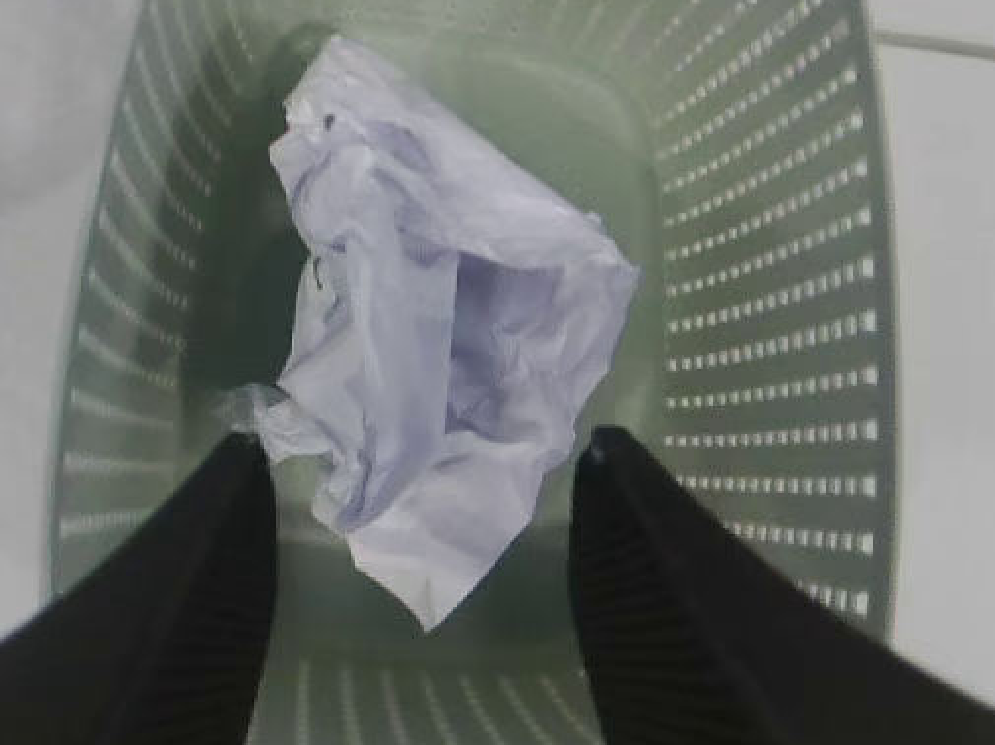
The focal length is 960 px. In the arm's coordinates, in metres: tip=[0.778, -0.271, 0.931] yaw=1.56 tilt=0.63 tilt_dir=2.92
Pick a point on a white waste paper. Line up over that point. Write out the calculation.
White waste paper: pixel (462, 302)
Going straight down, the gripper lands at: (355, 451)
Offset right in the image: about 0.024 m
Offset up in the image: about 0.032 m
Image right, in the arm's axes = (cos(yaw), sin(yaw)) = (cos(1.56), sin(1.56)) = (0.011, 1.000)
Image up, in the arm's axes = (-sin(yaw), cos(yaw)) = (-1.000, 0.011)
Move = offset right * image right + offset up * image up = 0.024 * (0.011, 1.000) + 0.032 * (-1.000, 0.011) = (-0.032, 0.024) m
Target = tip + move = (0.778, -0.271) + (-0.032, 0.024) = (0.746, -0.247) m
Length of the move = sqrt((-0.032)^2 + 0.024^2) = 0.040 m
Lined up before the move (within 0.02 m)? 0.040 >= 0.02, so no
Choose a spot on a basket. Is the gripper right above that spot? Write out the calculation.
Basket: pixel (647, 26)
Going straight down, the gripper lands at: (355, 451)
Offset right in the image: about 0.085 m
Offset up in the image: about 0.116 m
Image right, in the arm's axes = (cos(yaw), sin(yaw)) = (cos(1.56), sin(1.56)) = (0.011, 1.000)
Image up, in the arm's axes = (-sin(yaw), cos(yaw)) = (-1.000, 0.011)
Move = offset right * image right + offset up * image up = 0.085 * (0.011, 1.000) + 0.116 * (-1.000, 0.011) = (-0.115, 0.086) m
Target = tip + move = (0.778, -0.271) + (-0.115, 0.086) = (0.663, -0.185) m
Length of the move = sqrt((-0.115)^2 + 0.086^2) = 0.144 m
Lined up (within 0.02 m)? 0.144 >= 0.02, so no
